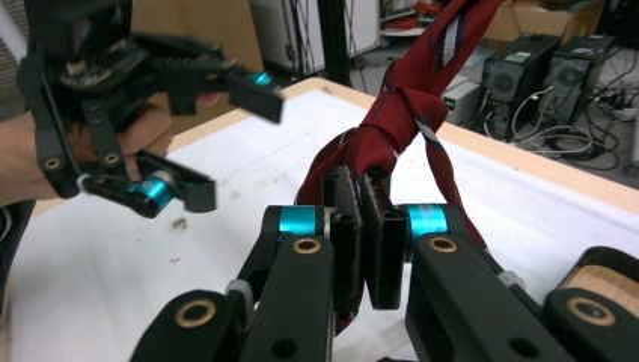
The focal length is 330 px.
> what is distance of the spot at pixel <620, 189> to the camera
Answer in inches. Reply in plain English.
About 14.2 inches.
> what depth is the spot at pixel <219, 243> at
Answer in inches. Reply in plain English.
13.9 inches from the camera.
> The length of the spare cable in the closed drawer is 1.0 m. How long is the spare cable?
1.0 m
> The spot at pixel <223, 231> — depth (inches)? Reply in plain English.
14.4 inches, roughly.
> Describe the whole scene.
A black gripper with blue parts pinches a knotted dark red striped tie above a white table with a wooden edge. On the left, a hand is by a similar black device. Black electronic boxes, tangled cables and cardboard boxes are in the background.
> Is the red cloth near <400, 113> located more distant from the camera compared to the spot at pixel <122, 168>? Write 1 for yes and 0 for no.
0
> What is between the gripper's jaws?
A dark red striped piece of fabric is held between the gripper's jaws.
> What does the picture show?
A black robotic gripper holds a knotted red striped tie over a white tabletop, with another gripper device at the left.
